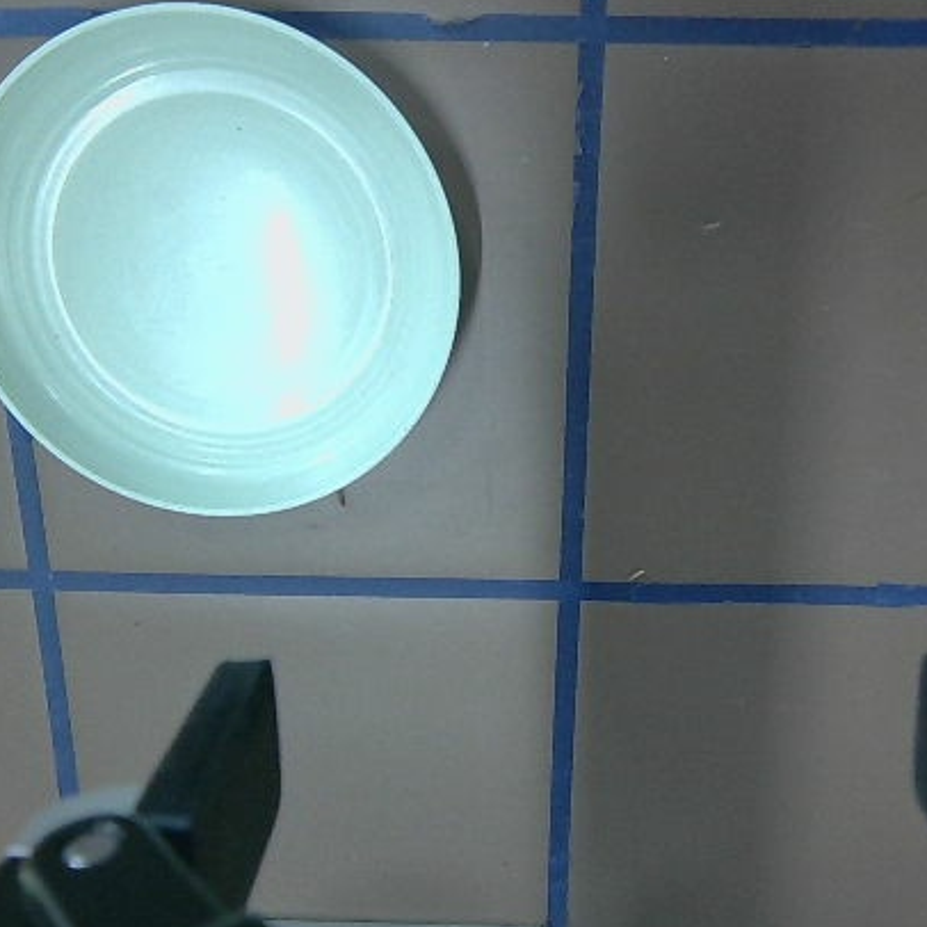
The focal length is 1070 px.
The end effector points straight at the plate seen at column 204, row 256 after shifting 14.3 cm to the left and 4.7 cm up.
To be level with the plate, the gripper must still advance 27.8 cm.
